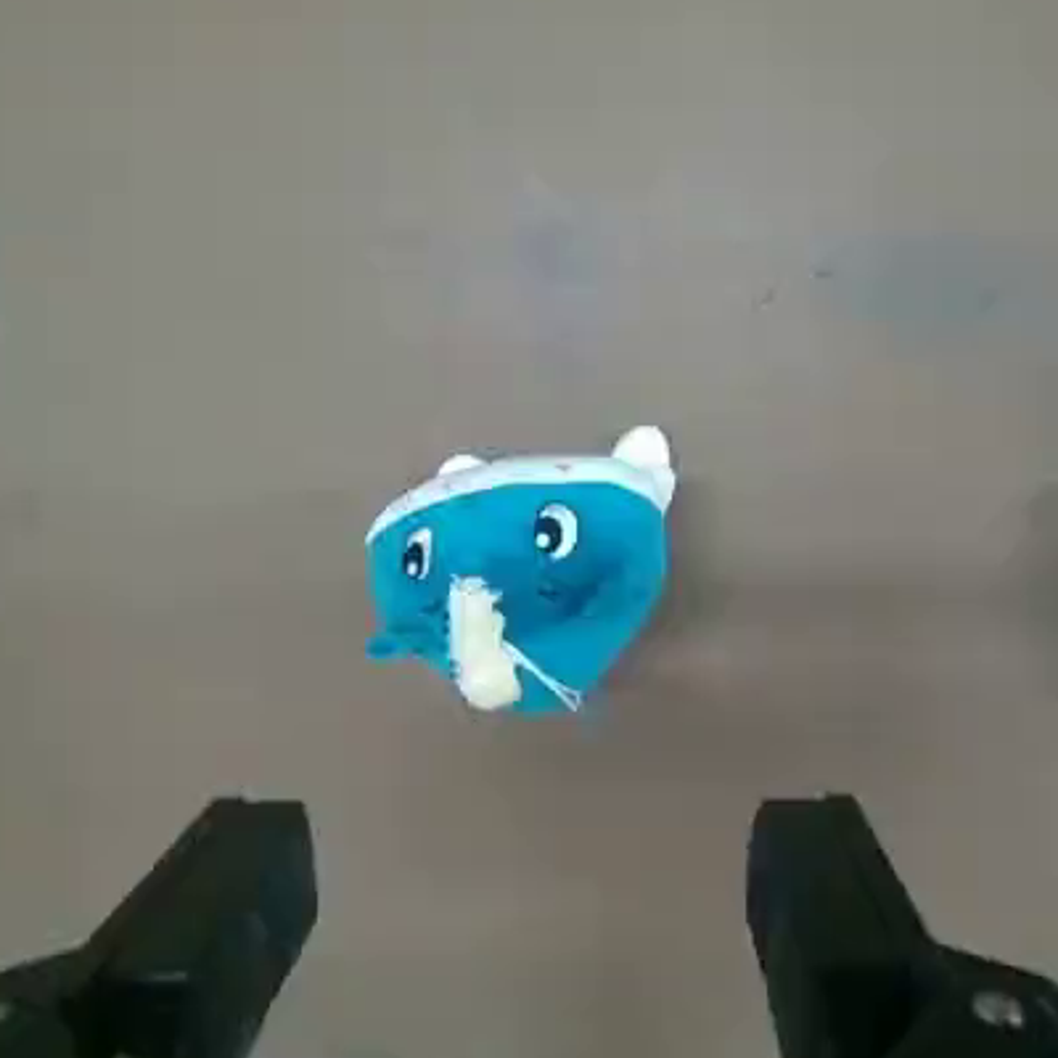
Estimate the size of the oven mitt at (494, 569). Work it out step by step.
Actual size ≈ 13.4 cm
Edge pixels: (368, 569), (665, 569)
Size in pixels = 665 - 368 = 297 px
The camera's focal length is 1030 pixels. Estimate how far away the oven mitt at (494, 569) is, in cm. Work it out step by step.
Distance from the camera = focal length * actual size / size in pixels = 1030 * 13.4 / 297 = 46.5 cm
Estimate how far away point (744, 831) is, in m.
0.619
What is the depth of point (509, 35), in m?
0.572
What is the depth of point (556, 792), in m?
0.623
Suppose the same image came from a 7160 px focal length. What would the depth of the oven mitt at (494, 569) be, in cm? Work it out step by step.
Distance from the camera = focal length * actual size / size in pixels = 7160 * 13.4 / 297 = 323.0 cm
